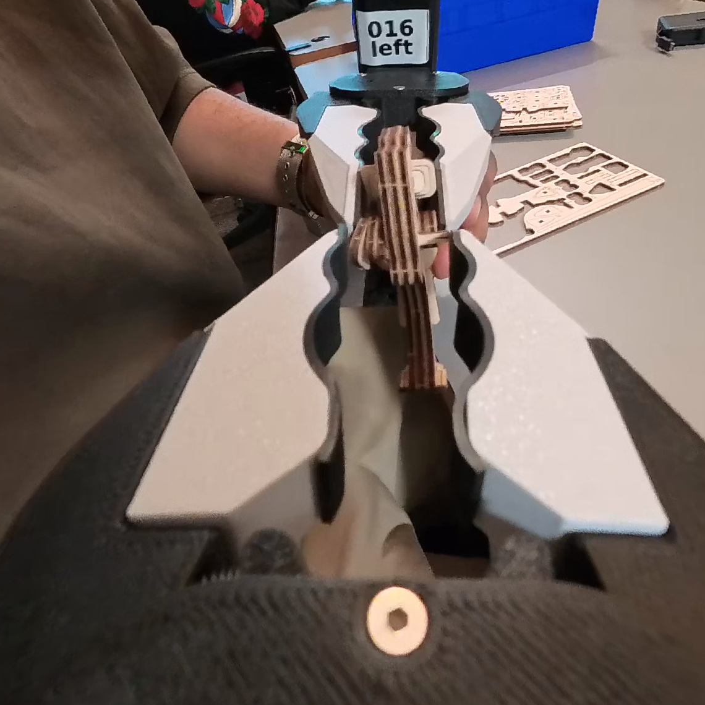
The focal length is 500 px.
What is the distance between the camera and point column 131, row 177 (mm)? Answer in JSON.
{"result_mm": 258}
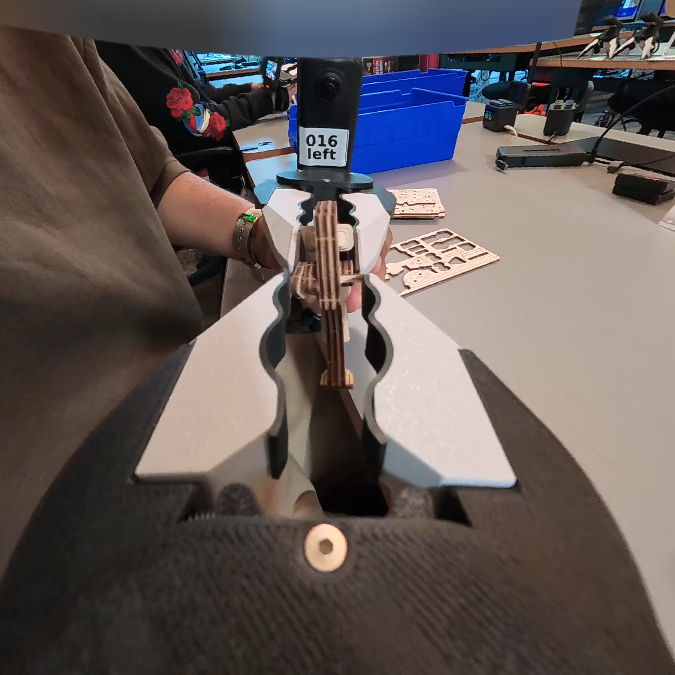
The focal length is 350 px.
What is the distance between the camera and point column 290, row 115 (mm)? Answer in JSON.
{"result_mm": 685}
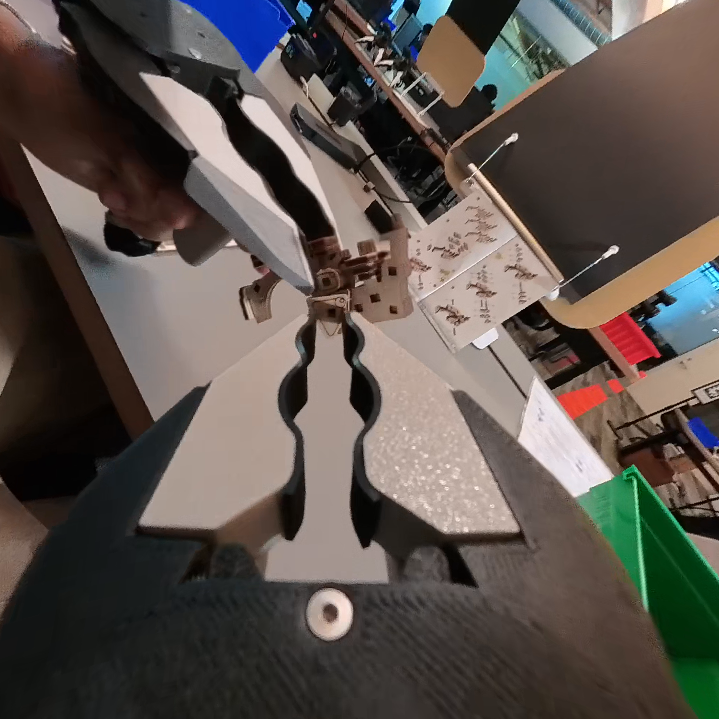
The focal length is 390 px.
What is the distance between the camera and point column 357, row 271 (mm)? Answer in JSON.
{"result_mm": 149}
